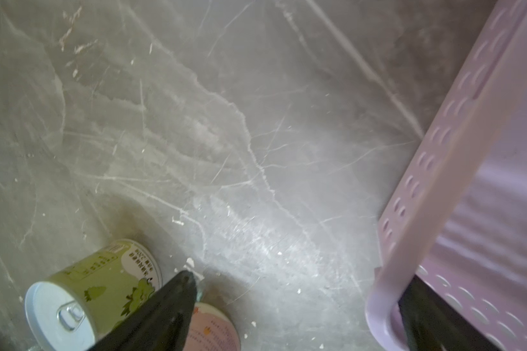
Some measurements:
Q: Camera-to-can @ column 76, row 304 range? Reply in plain English.
A: The camera is separated from the can @ column 76, row 304 by 17 cm.
Q: Camera-to-basket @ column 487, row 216 range? Reply in plain English.
A: The camera is separated from the basket by 14 cm.
Q: You're looking through the wrist camera. How would you move to aim straight at the can @ column 76, row 304? Reply in plain English.
A: To center the can @ column 76, row 304 on the tool axis, the gripper moves 17 cm left and 9 cm down.
Q: Is the basket right of the gripper or left of it? Reply in plain English.
A: Aligning the TCP with the basket requires a shift to the right.
